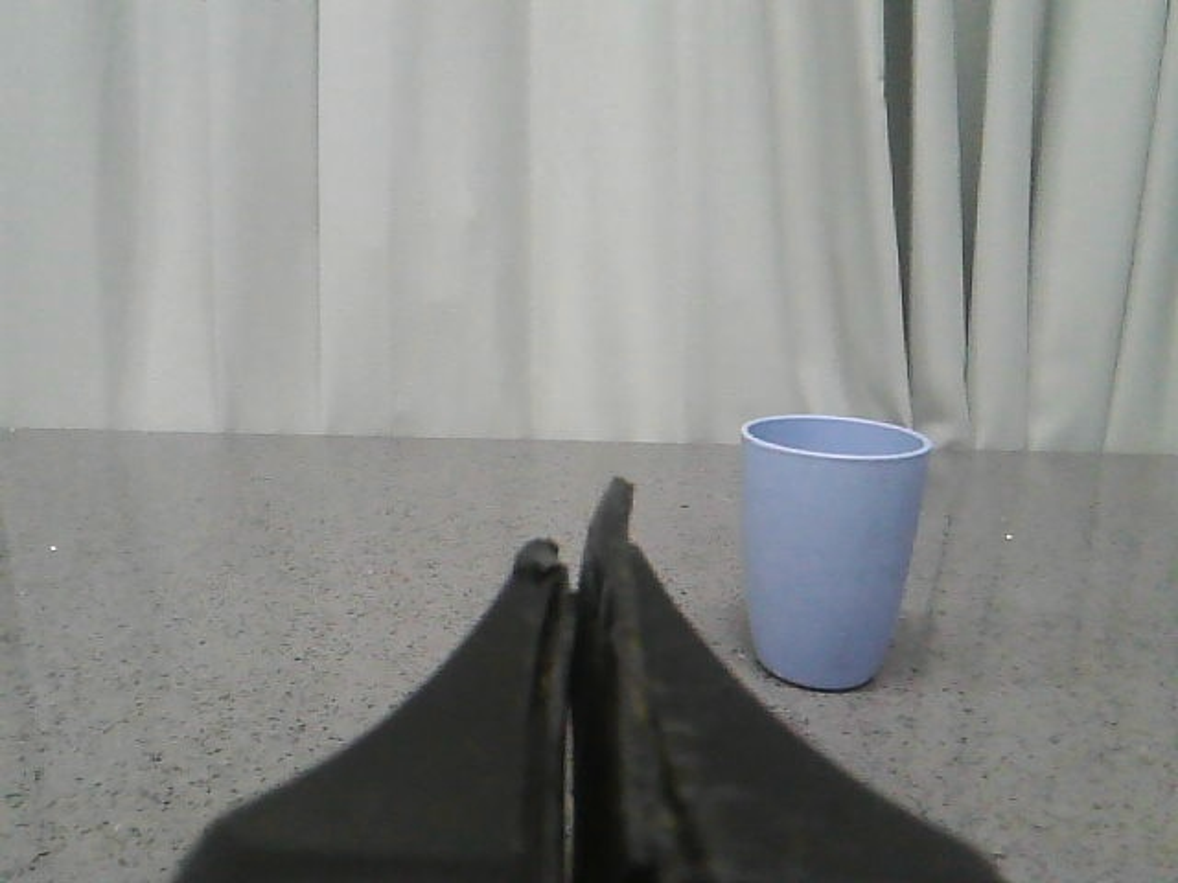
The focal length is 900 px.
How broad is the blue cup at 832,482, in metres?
I'd say 0.067 m.
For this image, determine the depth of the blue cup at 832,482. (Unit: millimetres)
I'd say 354 mm.
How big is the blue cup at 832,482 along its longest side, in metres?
around 0.121 m
